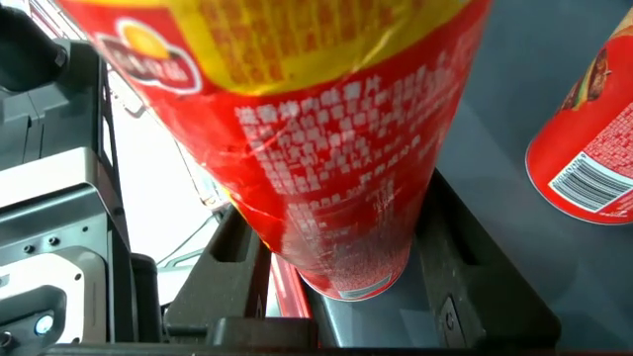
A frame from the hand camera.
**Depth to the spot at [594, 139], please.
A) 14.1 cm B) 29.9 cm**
A

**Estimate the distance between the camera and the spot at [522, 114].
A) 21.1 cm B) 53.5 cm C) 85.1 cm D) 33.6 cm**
A

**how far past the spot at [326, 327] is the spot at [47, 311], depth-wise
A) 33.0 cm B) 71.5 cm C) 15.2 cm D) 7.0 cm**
C

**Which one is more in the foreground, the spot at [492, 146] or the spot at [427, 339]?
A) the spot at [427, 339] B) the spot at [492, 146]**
A

